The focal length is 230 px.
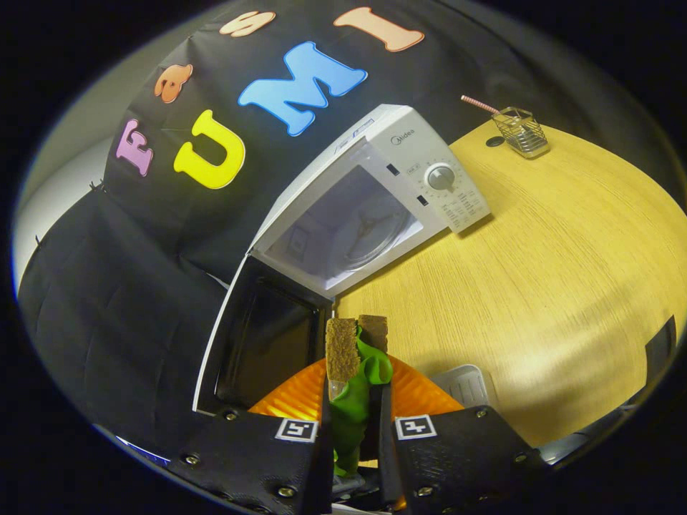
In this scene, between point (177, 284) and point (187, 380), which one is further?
point (177, 284)

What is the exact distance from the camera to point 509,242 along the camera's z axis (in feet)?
0.96

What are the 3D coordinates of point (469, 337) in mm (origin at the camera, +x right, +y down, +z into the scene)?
(166, 122, 262)

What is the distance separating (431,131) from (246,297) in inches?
15.24

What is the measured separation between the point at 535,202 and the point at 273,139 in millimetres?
751

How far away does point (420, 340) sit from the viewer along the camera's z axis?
31.6cm

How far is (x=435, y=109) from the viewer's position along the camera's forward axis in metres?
0.53

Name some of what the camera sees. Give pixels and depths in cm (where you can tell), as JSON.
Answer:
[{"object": "orange plate", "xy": [300, 397], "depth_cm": 8.8}, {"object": "wooden table", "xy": [557, 286], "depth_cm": 19.9}, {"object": "straw", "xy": [481, 104]}, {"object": "glass turntable", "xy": [357, 236]}]

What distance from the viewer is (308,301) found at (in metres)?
0.46

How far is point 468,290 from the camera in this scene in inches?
12.04

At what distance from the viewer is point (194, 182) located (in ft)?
2.53

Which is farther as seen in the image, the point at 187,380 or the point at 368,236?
the point at 187,380

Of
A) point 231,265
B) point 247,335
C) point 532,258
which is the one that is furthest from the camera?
point 231,265

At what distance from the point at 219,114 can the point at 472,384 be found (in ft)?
3.37

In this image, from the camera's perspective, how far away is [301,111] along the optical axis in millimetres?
589

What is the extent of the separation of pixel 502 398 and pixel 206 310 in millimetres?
1149

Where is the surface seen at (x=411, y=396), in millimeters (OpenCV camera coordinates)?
(30, 72, 85)

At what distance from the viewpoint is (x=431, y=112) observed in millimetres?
537
